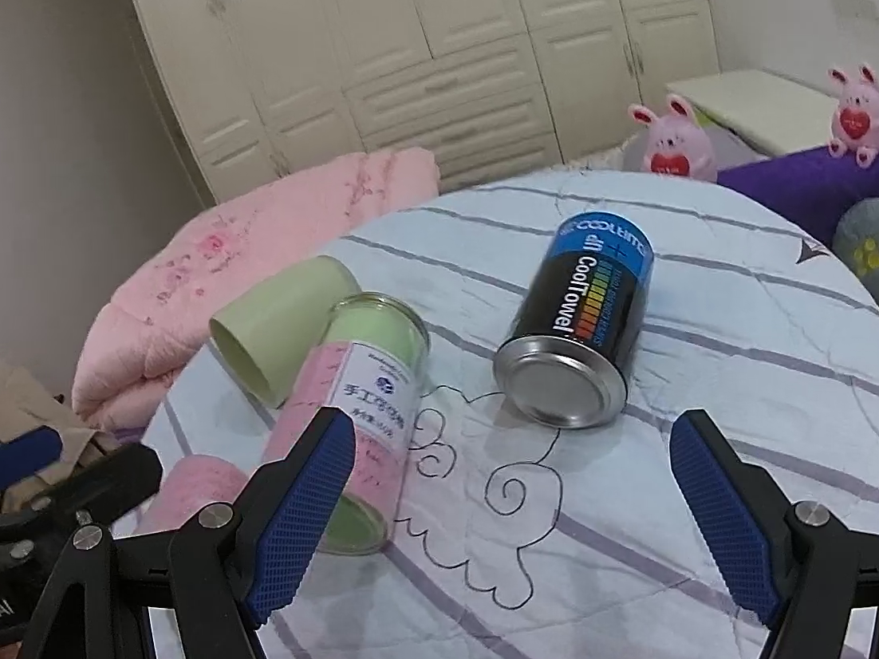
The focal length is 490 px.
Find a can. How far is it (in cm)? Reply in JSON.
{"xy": [561, 362], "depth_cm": 20.8}
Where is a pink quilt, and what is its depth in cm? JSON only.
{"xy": [140, 341], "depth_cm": 82.4}
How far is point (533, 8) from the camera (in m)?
1.718
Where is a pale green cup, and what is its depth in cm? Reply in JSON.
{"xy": [264, 333], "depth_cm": 28.9}
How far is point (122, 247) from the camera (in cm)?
233.4
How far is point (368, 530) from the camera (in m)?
0.188
